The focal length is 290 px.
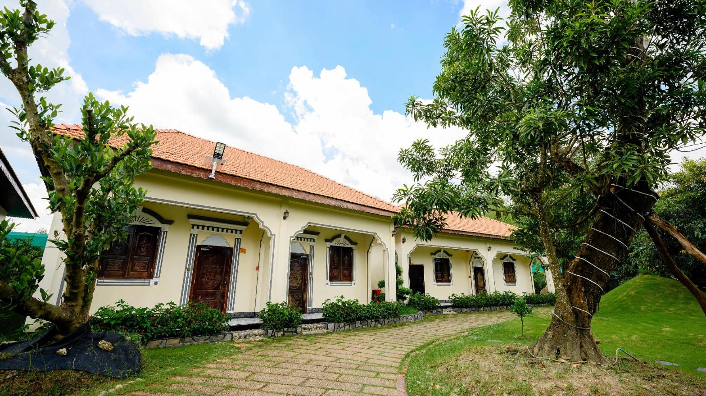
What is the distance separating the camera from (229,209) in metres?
6.65

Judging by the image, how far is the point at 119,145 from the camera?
554 cm

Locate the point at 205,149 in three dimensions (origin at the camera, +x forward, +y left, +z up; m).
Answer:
(8.42, 4.25, 1.37)

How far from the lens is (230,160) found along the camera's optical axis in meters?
8.56

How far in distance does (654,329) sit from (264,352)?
836 cm

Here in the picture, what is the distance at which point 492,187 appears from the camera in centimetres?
401

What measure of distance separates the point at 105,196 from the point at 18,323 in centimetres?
507

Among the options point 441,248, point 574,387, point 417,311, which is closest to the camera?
point 574,387

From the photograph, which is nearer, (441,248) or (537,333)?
(537,333)

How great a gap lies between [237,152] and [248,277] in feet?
15.7

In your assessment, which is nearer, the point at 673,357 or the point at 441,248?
the point at 673,357

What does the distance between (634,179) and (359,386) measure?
3.74m

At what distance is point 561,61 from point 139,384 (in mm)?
6177

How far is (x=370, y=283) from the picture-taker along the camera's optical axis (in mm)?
10215

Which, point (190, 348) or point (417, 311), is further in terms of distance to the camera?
point (417, 311)

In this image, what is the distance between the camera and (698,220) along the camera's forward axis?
9885 mm

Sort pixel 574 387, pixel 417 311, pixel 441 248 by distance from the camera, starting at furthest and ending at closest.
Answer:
pixel 441 248
pixel 417 311
pixel 574 387

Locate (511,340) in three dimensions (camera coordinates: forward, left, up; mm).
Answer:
(5893, -3189, -2886)

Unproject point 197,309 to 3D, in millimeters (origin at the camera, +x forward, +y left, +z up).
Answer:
(5983, 3197, -2300)

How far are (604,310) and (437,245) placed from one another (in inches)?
230

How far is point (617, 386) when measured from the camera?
304 centimetres

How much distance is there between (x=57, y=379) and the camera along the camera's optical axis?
3.04 m

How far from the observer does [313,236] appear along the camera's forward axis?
30.4 ft
